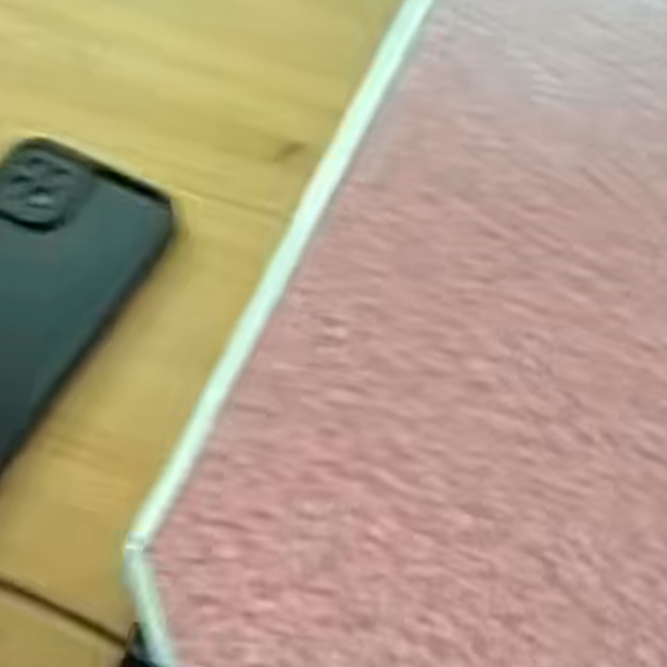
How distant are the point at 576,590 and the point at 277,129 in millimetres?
232

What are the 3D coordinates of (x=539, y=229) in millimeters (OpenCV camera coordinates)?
(80, -40, 460)

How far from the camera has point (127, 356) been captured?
18.14 inches

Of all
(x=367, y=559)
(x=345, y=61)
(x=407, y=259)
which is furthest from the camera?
(x=345, y=61)

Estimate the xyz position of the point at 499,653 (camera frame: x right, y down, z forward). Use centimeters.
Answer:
(5.2, 9.8, 38.6)

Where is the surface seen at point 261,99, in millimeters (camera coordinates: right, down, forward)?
(-31, -102, 523)

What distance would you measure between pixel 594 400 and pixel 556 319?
0.034 meters

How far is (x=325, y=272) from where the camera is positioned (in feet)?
1.476

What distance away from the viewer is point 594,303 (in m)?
0.445

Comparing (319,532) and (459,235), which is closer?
(319,532)

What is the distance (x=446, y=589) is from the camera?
39.6 cm

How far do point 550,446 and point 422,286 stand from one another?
0.248ft

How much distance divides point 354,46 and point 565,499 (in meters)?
0.232

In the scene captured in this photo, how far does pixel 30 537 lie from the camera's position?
1.426 feet

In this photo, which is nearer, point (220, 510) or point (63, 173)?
point (220, 510)

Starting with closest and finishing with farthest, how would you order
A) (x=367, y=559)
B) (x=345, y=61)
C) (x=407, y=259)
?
(x=367, y=559) → (x=407, y=259) → (x=345, y=61)

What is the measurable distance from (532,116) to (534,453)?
14.6cm

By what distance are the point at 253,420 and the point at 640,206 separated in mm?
172

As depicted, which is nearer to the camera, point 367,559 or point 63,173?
point 367,559

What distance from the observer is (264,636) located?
38.8 centimetres

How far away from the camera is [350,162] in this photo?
47.4 cm

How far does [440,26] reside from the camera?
19.88 inches

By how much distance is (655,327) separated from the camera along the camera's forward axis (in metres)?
0.440
